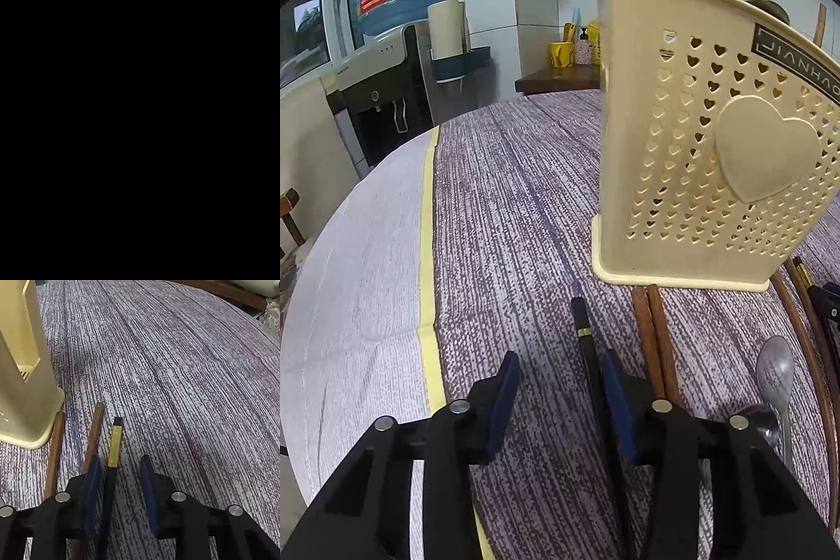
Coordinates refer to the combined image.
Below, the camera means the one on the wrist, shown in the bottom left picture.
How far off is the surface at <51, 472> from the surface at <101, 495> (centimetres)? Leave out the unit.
3.8
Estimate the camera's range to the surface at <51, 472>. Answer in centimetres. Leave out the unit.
11.9
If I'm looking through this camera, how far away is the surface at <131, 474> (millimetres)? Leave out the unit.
126
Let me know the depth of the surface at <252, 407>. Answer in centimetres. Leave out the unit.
16.8
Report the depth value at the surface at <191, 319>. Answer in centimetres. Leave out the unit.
25.7
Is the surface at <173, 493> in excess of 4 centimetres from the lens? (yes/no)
yes
